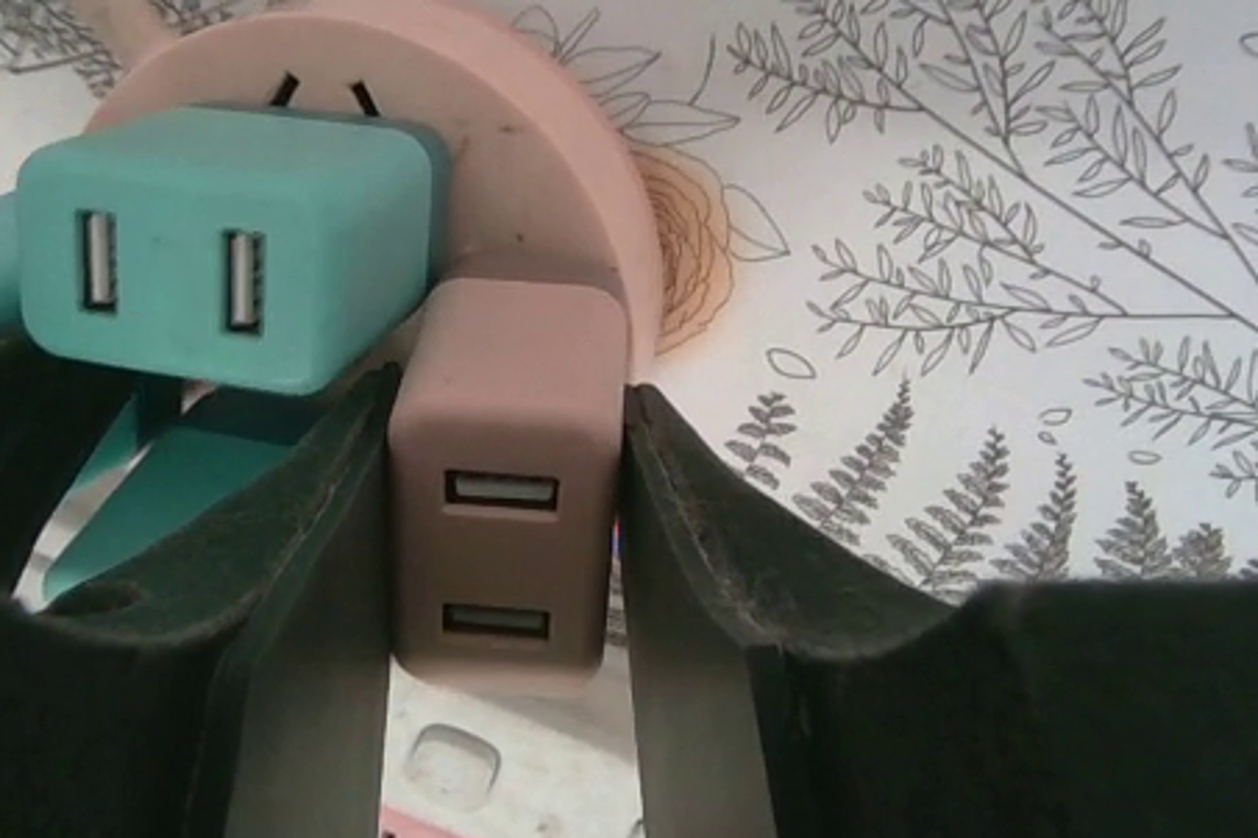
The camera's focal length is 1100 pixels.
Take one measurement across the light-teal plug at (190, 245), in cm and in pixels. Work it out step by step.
True span ≈ 5.3 cm
Opposite edges: (19, 232), (435, 264)
Span in the image = √((435 − 19)² + (264 − 232)²) = 417 px
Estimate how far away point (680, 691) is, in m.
0.099
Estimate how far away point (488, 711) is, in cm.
19.2
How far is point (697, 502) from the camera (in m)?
0.099
